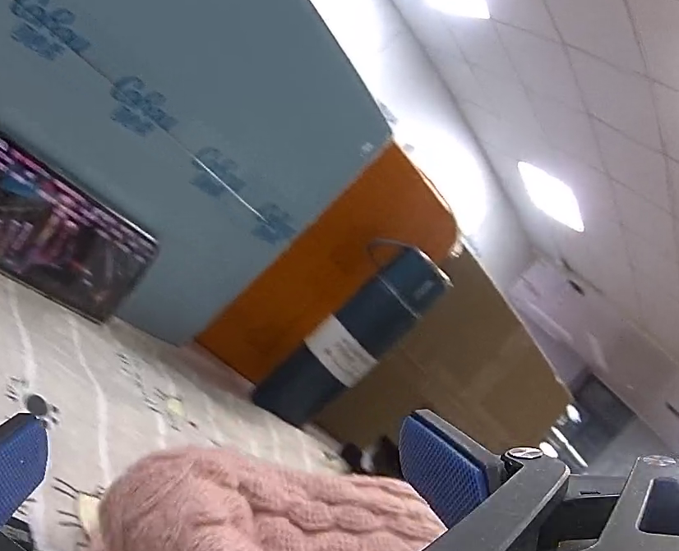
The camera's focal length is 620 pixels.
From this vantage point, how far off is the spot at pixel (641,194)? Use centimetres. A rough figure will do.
That's 348 centimetres.

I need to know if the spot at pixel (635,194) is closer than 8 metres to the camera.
yes

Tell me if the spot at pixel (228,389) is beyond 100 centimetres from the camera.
no

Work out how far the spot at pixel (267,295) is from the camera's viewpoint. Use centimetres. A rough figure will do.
That's 59 centimetres.

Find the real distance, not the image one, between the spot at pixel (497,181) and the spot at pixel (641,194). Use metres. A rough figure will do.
Roughly 2.03 metres.

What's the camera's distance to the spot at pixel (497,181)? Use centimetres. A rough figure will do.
Approximately 543 centimetres.

